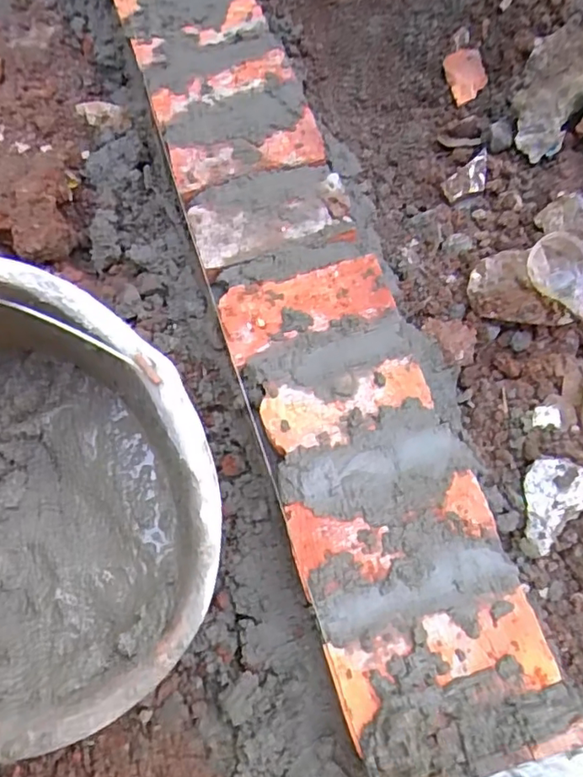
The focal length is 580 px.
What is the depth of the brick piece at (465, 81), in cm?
71.9
